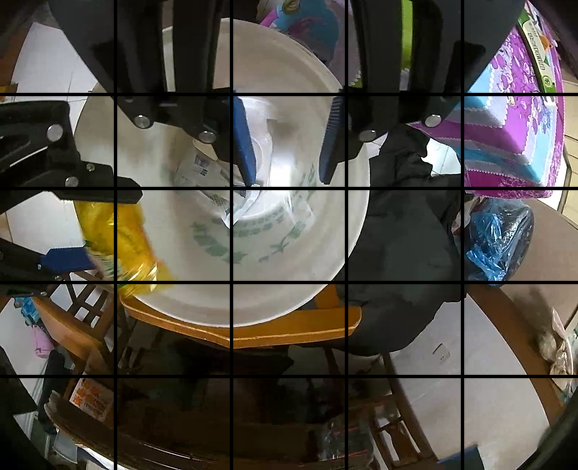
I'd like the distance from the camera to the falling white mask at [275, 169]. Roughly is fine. 0.35 metres
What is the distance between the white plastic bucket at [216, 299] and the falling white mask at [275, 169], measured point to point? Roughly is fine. 0.22 metres
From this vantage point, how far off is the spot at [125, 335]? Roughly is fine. 0.63 metres
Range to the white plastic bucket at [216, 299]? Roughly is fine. 0.21 metres
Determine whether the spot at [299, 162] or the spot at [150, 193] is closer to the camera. the spot at [150, 193]
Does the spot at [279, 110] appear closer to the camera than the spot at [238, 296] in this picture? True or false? false
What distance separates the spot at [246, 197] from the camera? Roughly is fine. 0.34 metres
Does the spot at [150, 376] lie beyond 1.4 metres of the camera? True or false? false
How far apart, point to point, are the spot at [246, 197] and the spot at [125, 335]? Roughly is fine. 0.80 metres
